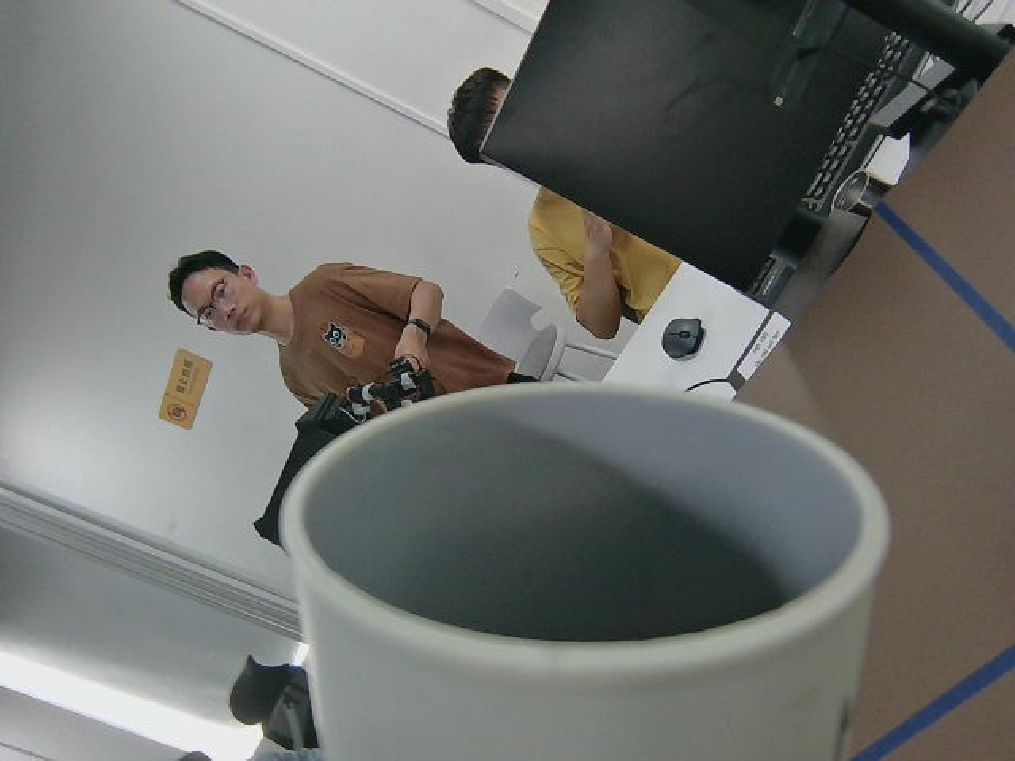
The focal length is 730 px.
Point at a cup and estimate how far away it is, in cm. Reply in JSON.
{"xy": [587, 652], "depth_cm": 7.4}
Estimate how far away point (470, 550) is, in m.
0.145
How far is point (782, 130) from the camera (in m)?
0.733
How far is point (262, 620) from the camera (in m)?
0.988
